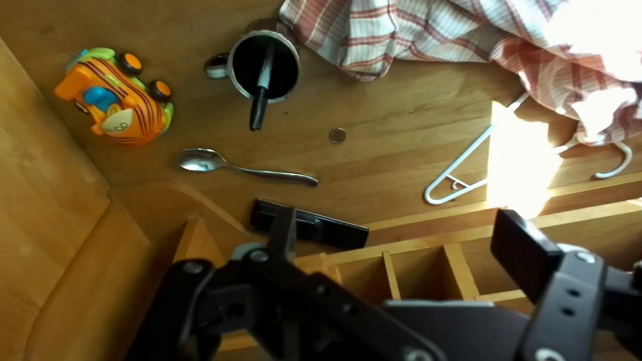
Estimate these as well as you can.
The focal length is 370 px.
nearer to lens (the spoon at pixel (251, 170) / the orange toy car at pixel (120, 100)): The orange toy car.
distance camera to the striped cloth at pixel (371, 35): 39.9 centimeters.
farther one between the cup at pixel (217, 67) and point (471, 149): Point (471, 149).
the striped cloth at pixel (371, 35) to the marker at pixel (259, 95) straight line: 13.7 centimeters.
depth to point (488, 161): 56.6 centimeters.
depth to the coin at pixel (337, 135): 52.8 centimeters.
